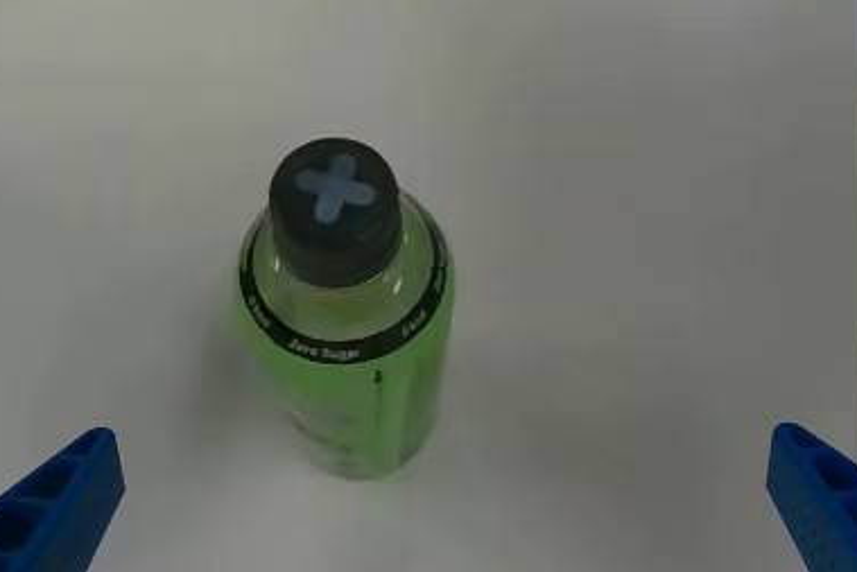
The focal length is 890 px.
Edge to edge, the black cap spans three centimetres.
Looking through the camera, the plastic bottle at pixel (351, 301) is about twenty-two centimetres away.
